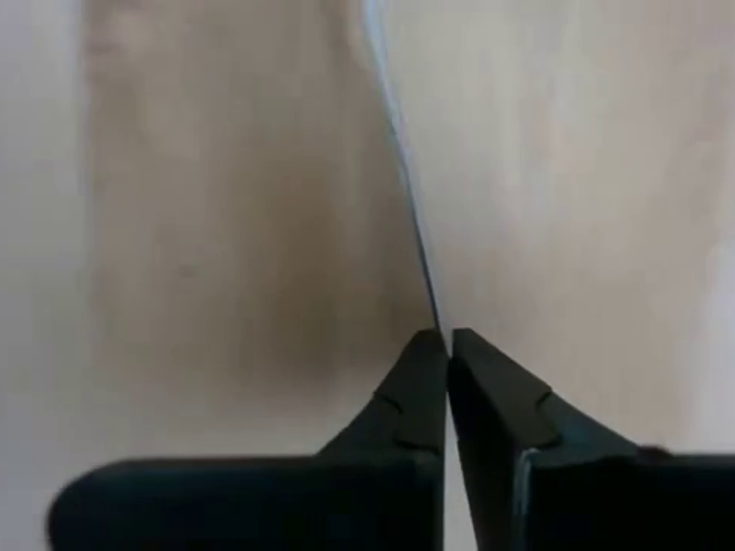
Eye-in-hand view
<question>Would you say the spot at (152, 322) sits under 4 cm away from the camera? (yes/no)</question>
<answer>no</answer>
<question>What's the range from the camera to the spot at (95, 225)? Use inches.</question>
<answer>Along the camera's viewing axis, the spot at (95, 225) is 3.8 in out.</answer>
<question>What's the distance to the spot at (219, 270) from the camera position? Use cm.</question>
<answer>The spot at (219, 270) has a depth from the camera of 10.2 cm.</answer>
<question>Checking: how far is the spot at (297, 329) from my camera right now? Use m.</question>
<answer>The spot at (297, 329) sits 0.106 m from the camera.</answer>
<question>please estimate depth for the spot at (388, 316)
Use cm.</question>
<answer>The spot at (388, 316) has a depth from the camera of 10.9 cm.</answer>
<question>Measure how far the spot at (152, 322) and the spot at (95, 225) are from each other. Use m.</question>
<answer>Going straight from the spot at (152, 322) to the spot at (95, 225) covers 0.021 m.</answer>
